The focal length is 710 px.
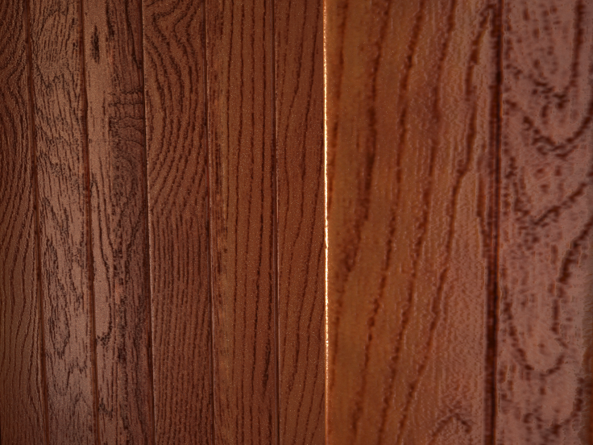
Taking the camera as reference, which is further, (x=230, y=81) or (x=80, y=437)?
(x=80, y=437)

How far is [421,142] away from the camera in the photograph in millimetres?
388

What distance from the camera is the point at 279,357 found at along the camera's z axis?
1103 millimetres

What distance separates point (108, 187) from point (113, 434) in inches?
17.0

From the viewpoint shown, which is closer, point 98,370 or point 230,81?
point 230,81

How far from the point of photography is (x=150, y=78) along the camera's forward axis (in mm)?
1168

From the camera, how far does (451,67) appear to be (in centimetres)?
38

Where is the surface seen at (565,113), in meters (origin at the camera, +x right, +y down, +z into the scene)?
(0.13, -0.05, 0.36)

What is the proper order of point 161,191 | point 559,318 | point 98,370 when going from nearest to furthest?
point 559,318 < point 161,191 < point 98,370

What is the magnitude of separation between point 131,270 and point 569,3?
0.97 meters

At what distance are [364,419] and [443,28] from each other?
223 millimetres

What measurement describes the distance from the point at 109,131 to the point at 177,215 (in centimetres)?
19

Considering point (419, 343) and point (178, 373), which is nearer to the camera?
point (419, 343)

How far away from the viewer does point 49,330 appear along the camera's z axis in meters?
1.29

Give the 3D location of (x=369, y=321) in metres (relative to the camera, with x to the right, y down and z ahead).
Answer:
(0.04, 0.06, 0.41)

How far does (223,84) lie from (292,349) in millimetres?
422

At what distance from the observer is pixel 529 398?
37cm

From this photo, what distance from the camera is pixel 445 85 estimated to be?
38 cm

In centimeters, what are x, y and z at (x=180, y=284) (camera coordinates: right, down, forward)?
(-19, 10, 117)

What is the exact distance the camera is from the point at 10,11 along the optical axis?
50.4 inches

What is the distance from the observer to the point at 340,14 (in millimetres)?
403

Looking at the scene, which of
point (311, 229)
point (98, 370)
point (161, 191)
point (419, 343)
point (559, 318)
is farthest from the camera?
point (98, 370)

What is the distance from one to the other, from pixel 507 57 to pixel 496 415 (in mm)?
189
